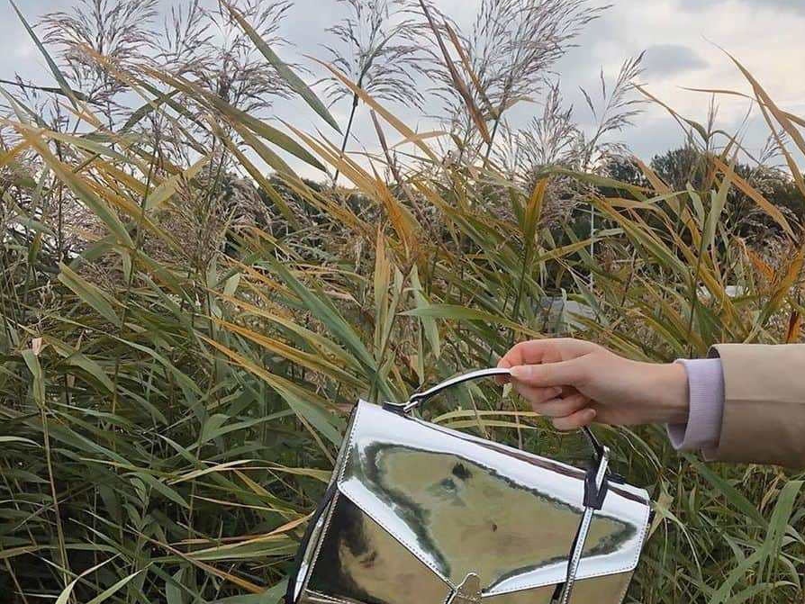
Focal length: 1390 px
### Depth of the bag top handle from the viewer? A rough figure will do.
42 inches.

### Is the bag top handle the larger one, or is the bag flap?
The bag flap.

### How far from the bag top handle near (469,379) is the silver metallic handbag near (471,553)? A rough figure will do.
5 inches.

